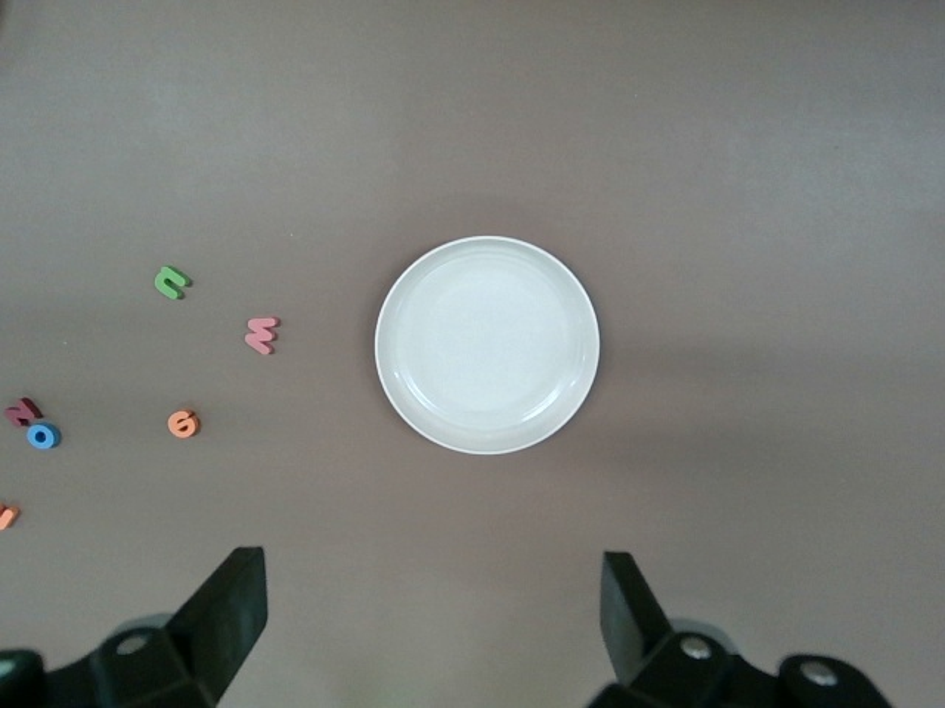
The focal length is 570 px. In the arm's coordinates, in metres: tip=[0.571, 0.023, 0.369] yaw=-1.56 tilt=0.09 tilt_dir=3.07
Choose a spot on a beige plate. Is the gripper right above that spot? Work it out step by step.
Beige plate: pixel (489, 342)
Where the gripper would land: (463, 338)
Error right in the picture ≈ 0.024 m
Error up in the picture ≈ -0.004 m
Picture right, in the arm's axes = (cos(yaw), sin(yaw)) = (cos(-1.56), sin(-1.56)) = (0.011, -1.000)
Picture up, in the arm's axes = (-sin(yaw), cos(yaw)) = (1.000, 0.011)
Move = error right × picture right + error up × picture up = 0.024 × (0.011, -1.000) + (-0.004) × (1.000, 0.011) = (-0.004, -0.024) m
Target = tip + move = (0.571, 0.023) + (-0.004, -0.024) = (0.567, -0.001) m
Distance to move = √((-0.004)² + (-0.024)²) = 0.024 m
Lined up (within 0.02 m)? 0.024 ≥ 0.02, so no
